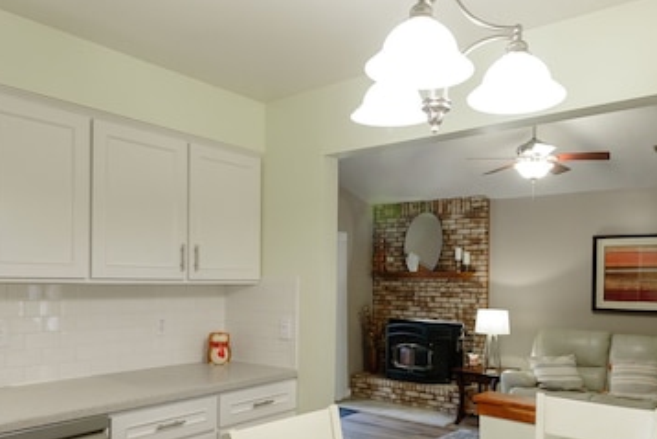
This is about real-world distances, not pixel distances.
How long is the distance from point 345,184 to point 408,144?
13.2 ft

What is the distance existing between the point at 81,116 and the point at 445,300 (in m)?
4.76

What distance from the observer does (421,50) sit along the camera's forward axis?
1.17 metres

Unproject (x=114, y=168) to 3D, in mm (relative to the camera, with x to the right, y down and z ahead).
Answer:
(-980, -224, 2737)

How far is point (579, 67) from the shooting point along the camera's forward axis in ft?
7.23

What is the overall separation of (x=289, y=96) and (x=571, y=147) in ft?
9.74

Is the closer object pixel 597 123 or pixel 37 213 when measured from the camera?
pixel 37 213

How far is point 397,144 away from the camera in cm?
281

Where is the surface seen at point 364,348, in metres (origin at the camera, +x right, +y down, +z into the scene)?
(0.47, 1.67, 7.09)

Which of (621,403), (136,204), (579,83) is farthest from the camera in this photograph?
(621,403)

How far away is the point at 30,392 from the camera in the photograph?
2452 mm

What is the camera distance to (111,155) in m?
2.73

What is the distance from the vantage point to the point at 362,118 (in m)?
1.60

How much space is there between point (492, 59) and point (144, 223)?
1774 millimetres

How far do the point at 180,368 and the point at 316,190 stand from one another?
4.07ft

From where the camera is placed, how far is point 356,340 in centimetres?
705

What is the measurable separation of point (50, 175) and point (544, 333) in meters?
4.56

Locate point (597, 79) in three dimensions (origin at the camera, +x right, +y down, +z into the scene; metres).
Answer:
(1.03, -0.53, 2.15)

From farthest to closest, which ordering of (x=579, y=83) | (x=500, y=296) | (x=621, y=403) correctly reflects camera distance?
(x=500, y=296)
(x=621, y=403)
(x=579, y=83)

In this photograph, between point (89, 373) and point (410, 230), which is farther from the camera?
point (410, 230)

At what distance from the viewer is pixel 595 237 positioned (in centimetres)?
549

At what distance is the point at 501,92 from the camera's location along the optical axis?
135cm

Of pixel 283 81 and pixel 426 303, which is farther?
pixel 426 303
